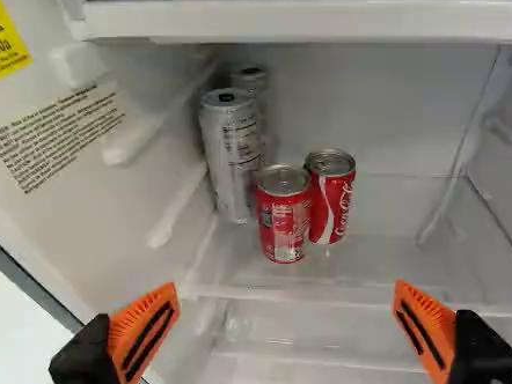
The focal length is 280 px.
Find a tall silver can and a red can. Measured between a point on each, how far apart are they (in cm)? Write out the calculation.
Tall silver can: pixel (229, 125), depth ≈ 28.6 cm
Red can: pixel (333, 168), depth ≈ 29.4 cm
Gap across the image ≈ 11.6 cm
Depth gap = 29.4 − 28.6 = 0.8 cm
Total distance = √(gap across the image² + depth gap²) = √(11.6² + 0.8²) = 11.6 cm
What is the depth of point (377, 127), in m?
0.427
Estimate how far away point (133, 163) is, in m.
0.215
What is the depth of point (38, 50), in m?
0.133
